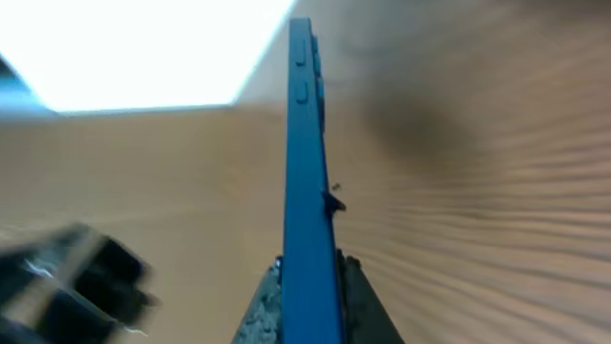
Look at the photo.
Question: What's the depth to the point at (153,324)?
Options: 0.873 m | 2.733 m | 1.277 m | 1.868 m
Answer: 0.873 m

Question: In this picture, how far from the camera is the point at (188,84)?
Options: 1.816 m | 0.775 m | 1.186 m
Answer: 0.775 m

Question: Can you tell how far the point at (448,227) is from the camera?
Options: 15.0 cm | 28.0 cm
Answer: 28.0 cm

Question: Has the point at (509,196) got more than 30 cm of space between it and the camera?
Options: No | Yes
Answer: No

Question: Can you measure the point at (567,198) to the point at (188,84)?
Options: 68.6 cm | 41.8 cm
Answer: 68.6 cm

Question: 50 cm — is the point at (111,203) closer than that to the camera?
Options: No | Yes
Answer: No

